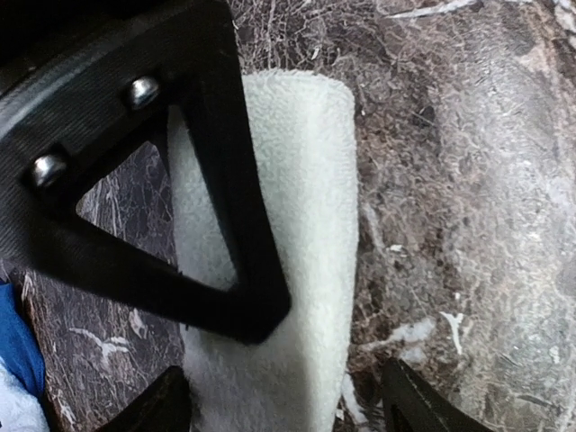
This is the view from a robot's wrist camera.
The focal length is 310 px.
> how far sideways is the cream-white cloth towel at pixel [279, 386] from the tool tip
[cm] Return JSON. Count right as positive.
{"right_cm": -0.3}
